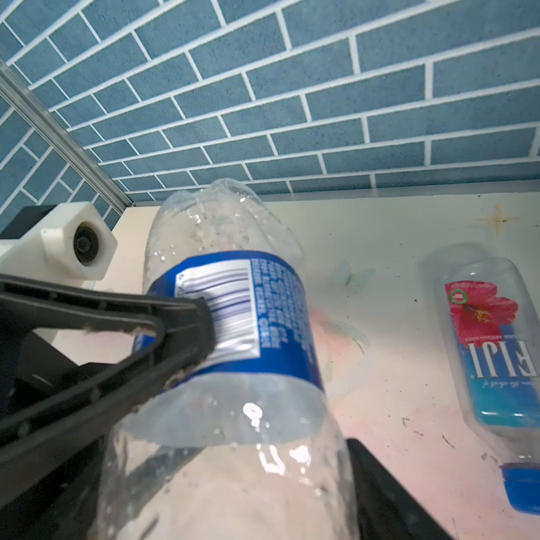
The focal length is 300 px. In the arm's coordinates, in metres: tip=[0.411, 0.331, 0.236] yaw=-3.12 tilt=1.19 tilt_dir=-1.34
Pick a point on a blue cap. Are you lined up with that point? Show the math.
Blue cap: at (536, 486)
Where the gripper would land if lowered straight down: (350, 509)
Error right in the picture ≈ 0.117 m
Error up in the picture ≈ 0.003 m
Picture right, in the arm's axes = (cos(yaw), sin(yaw)) = (cos(-3.12), sin(-3.12)) = (-1.000, -0.022)
Picture up, in the arm's axes = (-sin(yaw), cos(yaw)) = (0.022, -1.000)
Move = error right × picture right + error up × picture up = 0.117 × (-1.000, -0.022) + 0.003 × (0.022, -1.000) = (-0.117, -0.006) m
Target = tip + move = (0.411, 0.331) + (-0.117, -0.006) = (0.294, 0.325) m
Length of the move = √((-0.117)² + (-0.006)²) = 0.117 m
Lined up (within 0.02 m)? 0.117 ≥ 0.02, so no
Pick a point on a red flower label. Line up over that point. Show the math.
Red flower label: at (482, 312)
Where the gripper would land if lowered straight down: (350, 509)
Error right in the picture ≈ 0.132 m
Error up in the picture ≈ 0.107 m
Picture right, in the arm's axes = (cos(yaw), sin(yaw)) = (cos(-3.12), sin(-3.12)) = (-1.000, -0.022)
Picture up, in the arm's axes = (-sin(yaw), cos(yaw)) = (0.022, -1.000)
Move = error right × picture right + error up × picture up = 0.132 × (-1.000, -0.022) + 0.107 × (0.022, -1.000) = (-0.130, -0.110) m
Target = tip + move = (0.411, 0.331) + (-0.130, -0.110) = (0.281, 0.221) m
Length of the move = √((-0.130)² + (-0.110)²) = 0.170 m
Lined up already (within 0.02 m)? 0.170 ≥ 0.02, so no
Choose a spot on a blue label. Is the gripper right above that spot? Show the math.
Blue label: at (251, 289)
Where the gripper would land if lowered straight down: (350, 509)
Error right in the picture ≈ 0.023 m, after correcting for the viewing angle (in raw pixels, the point is left of the landing spot)
Error up in the picture ≈ 0.035 m
Picture right, in the arm's axes = (cos(yaw), sin(yaw)) = (cos(-3.12), sin(-3.12)) = (-1.000, -0.022)
Picture up, in the arm's axes = (-sin(yaw), cos(yaw)) = (0.022, -1.000)
Move = error right × picture right + error up × picture up = 0.023 × (-1.000, -0.022) + 0.035 × (0.022, -1.000) = (-0.022, -0.036) m
Target = tip + move = (0.411, 0.331) + (-0.022, -0.036) = (0.389, 0.295) m
Length of the move = √((-0.022)² + (-0.036)²) = 0.042 m
Lined up (within 0.02 m)? 0.042 ≥ 0.02, so no
